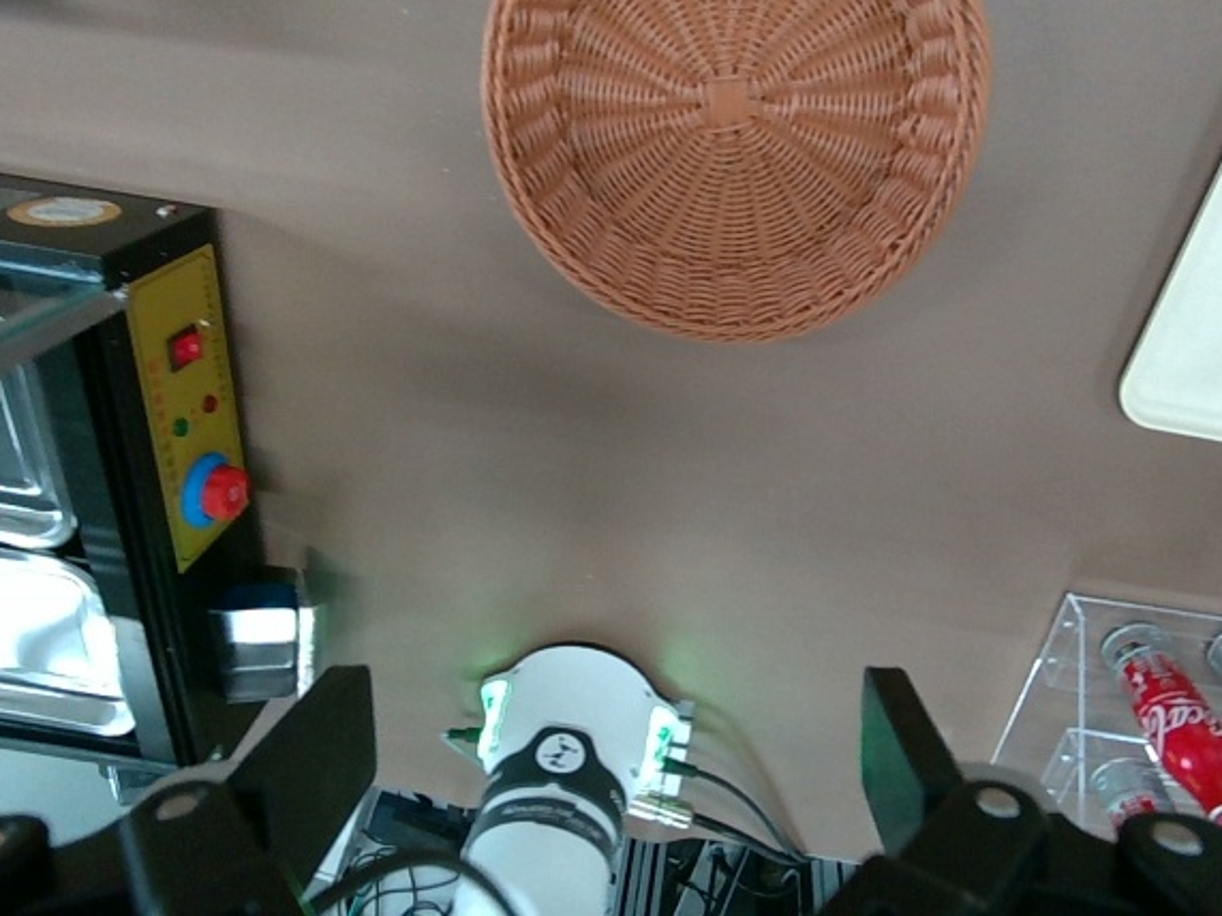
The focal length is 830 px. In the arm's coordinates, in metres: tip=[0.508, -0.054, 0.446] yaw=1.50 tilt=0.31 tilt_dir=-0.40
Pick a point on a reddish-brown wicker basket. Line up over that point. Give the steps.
Reddish-brown wicker basket: at (739, 75)
Spot straight below the gripper: (729, 199)
Error right in the picture ≈ 0.006 m
Error up in the picture ≈ 0.078 m
Picture right, in the arm's axes = (cos(yaw), sin(yaw)) = (cos(1.50), sin(1.50)) = (0.071, 0.997)
Picture up, in the arm's axes = (-sin(yaw), cos(yaw)) = (-0.997, 0.071)
Move = error right · picture right + error up · picture up = 0.006 · (0.071, 0.997) + 0.078 · (-0.997, 0.071) = (-0.077, 0.012) m
Goal = tip + move = (0.508, -0.054) + (-0.077, 0.012) = (0.431, -0.042) m
Length of the move = √((-0.077)² + 0.012²) = 0.078 m
Lined up already (within 0.02 m)? 0.078 ≥ 0.02, so no
